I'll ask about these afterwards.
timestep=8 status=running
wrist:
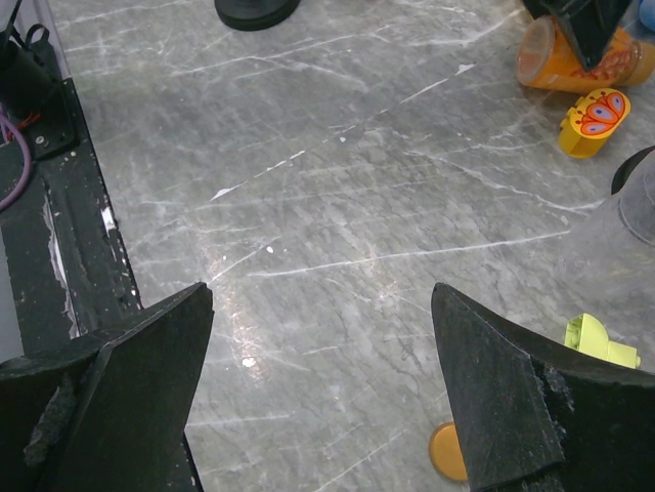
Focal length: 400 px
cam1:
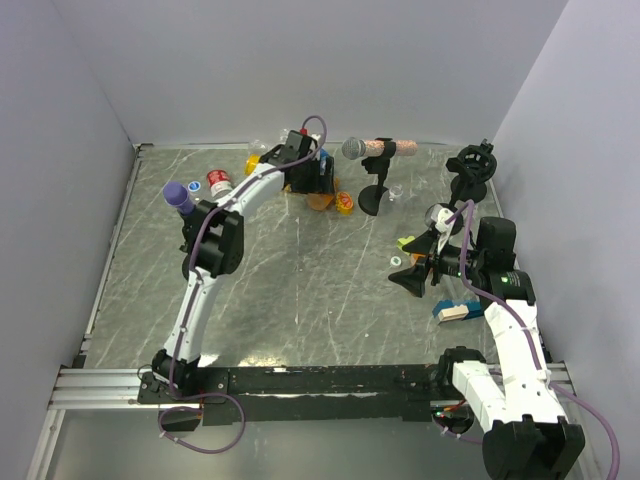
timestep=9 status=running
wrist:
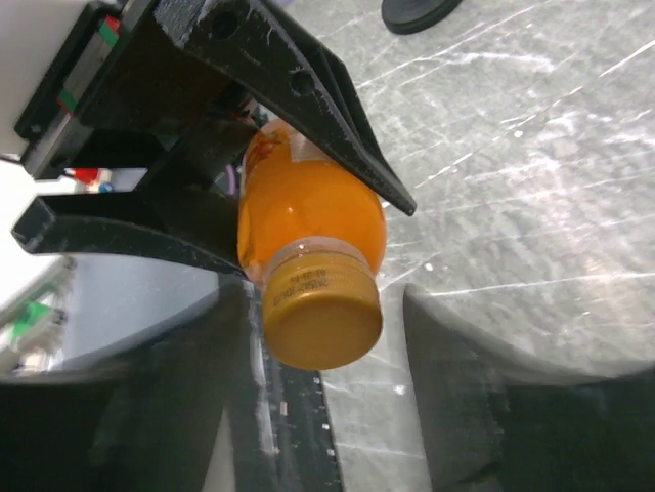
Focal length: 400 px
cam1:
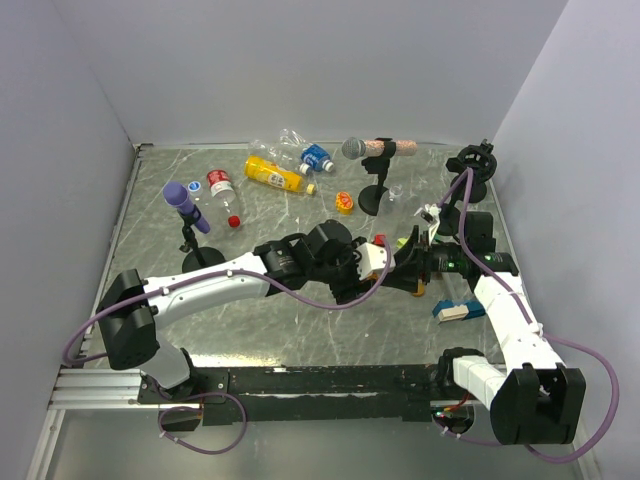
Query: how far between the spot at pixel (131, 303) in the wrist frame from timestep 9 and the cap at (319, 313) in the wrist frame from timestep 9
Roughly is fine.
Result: About 58 cm
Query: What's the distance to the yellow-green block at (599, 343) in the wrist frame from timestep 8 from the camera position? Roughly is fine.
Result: About 30 cm
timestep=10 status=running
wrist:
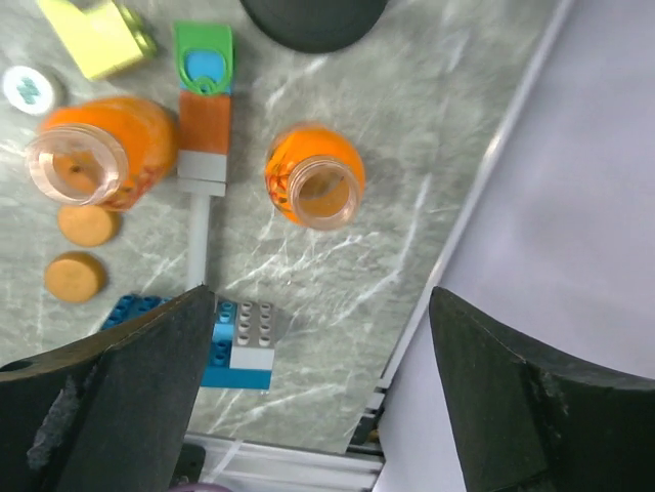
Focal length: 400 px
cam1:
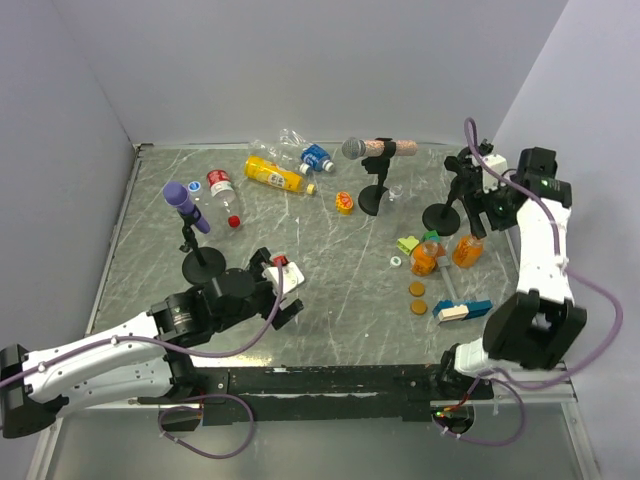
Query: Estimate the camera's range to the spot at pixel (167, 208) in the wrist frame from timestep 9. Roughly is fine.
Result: About 15 cm
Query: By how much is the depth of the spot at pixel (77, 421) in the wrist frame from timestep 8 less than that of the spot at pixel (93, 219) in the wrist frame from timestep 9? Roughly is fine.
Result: 6 cm
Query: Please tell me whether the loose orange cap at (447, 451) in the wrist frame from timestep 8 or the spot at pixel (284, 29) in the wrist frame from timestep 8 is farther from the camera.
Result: The spot at pixel (284, 29) in the wrist frame from timestep 8
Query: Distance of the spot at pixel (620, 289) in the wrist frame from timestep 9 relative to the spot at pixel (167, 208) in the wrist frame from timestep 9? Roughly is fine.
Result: About 28 cm
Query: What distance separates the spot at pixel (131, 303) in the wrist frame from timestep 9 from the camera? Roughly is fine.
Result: About 61 cm
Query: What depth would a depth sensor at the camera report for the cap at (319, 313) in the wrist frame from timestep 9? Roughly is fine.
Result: About 12 cm
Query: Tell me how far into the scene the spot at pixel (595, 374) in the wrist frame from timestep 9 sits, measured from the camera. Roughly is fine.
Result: About 26 cm
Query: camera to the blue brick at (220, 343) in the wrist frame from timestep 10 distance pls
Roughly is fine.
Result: About 32 cm
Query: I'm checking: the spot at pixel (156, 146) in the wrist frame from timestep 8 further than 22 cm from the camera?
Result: Yes
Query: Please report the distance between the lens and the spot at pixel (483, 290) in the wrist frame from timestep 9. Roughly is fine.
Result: About 32 cm
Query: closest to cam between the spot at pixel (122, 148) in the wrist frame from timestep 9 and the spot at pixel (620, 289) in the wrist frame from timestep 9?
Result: The spot at pixel (122, 148) in the wrist frame from timestep 9
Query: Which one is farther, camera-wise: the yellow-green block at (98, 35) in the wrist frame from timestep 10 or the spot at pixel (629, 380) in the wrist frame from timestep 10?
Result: The yellow-green block at (98, 35) in the wrist frame from timestep 10
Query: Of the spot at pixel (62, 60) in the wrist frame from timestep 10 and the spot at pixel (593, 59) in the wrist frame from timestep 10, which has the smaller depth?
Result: The spot at pixel (62, 60) in the wrist frame from timestep 10
